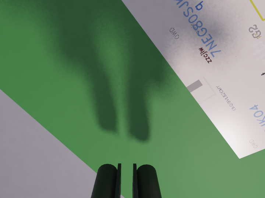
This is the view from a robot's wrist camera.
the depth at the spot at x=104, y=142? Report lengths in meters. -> 0.127 meters
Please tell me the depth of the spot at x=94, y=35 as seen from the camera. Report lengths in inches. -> 4.0 inches
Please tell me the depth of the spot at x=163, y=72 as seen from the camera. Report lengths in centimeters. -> 10.1 centimeters
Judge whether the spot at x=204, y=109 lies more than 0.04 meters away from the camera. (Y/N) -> Y
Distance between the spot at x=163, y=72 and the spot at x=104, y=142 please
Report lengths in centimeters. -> 5.9 centimeters
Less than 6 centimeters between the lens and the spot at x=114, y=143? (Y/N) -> N
